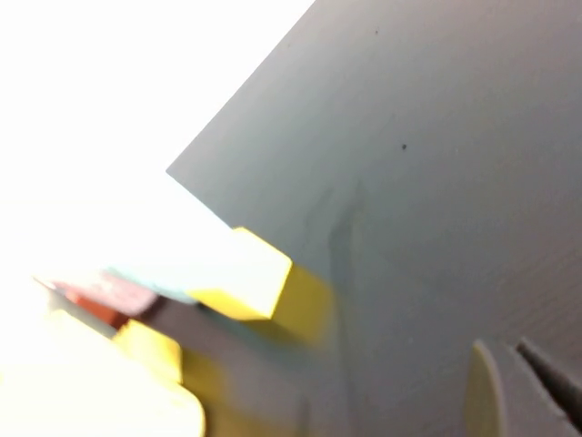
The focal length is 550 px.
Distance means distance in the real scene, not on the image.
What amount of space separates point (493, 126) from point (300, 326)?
0.359ft

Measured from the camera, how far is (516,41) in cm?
22.1

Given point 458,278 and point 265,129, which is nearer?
point 458,278

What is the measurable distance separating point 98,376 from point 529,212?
0.169 m

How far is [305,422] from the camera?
19.9 centimetres

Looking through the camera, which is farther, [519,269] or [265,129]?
[265,129]

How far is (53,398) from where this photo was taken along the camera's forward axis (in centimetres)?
20.5

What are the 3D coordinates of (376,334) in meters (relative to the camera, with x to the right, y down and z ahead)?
(0.033, 0.039, 0.195)

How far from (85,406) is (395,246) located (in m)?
0.133

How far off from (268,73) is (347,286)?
0.866 ft

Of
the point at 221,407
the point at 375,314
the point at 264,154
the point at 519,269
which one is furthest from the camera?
the point at 264,154

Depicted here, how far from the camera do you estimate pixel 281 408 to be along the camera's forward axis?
0.697 ft

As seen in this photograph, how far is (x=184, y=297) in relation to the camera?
306 millimetres

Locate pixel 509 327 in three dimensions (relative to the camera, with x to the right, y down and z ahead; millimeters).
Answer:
(65, 29, 158)

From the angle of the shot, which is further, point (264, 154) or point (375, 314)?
point (264, 154)

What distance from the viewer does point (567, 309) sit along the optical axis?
5.83 inches

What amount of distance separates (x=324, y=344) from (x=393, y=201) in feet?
0.213

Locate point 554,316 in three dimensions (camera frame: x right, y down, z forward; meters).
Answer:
(0.073, 0.025, 0.150)

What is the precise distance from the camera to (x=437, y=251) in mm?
194

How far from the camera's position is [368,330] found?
0.655 feet

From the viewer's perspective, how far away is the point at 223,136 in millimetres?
449

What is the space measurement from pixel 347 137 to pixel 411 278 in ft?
0.357

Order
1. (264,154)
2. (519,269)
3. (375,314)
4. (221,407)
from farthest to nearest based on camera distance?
(264,154) → (221,407) → (375,314) → (519,269)
